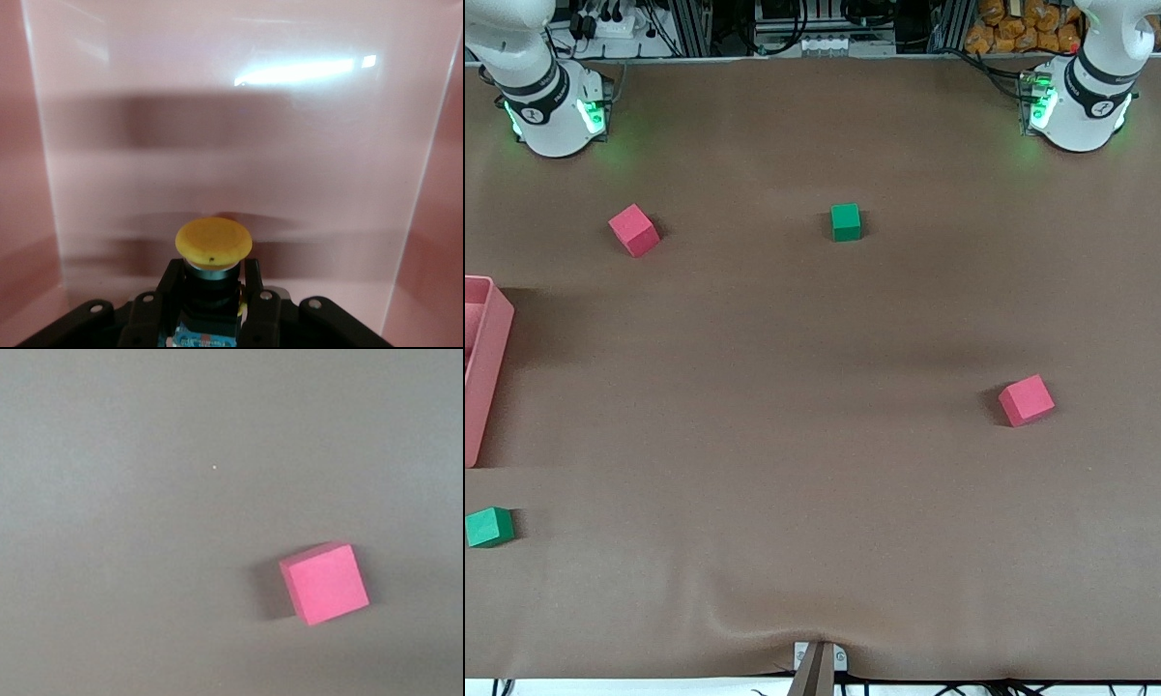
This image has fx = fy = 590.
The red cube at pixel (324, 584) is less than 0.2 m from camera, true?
No

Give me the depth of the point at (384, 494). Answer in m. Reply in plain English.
I'd estimate 0.603 m.

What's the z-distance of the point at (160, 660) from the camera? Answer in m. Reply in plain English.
Roughly 0.592 m.

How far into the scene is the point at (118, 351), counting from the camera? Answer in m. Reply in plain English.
I'd say 0.586 m.

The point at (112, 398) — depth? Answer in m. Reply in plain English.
Its depth is about 0.586 m.

